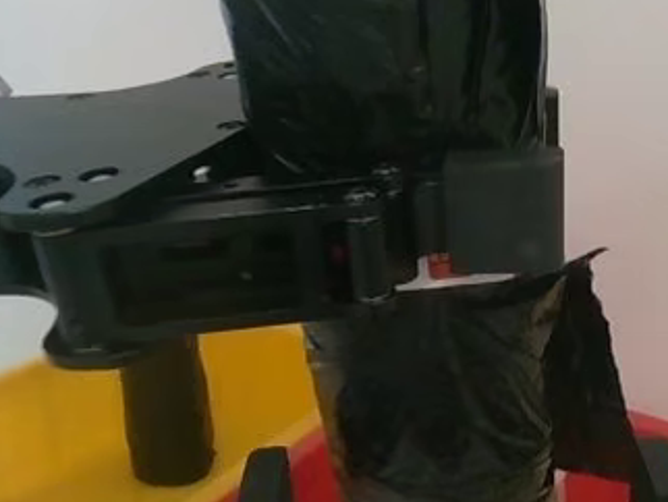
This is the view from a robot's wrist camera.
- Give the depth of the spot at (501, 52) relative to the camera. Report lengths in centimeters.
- 11.8 centimeters.
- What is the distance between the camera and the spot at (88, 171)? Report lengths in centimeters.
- 13.1 centimeters.
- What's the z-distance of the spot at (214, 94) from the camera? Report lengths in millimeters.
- 167 millimeters.
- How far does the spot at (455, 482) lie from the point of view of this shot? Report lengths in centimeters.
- 14.6 centimeters.
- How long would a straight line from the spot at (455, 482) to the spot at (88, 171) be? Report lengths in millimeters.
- 82 millimeters.
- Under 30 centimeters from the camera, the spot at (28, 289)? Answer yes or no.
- Yes.
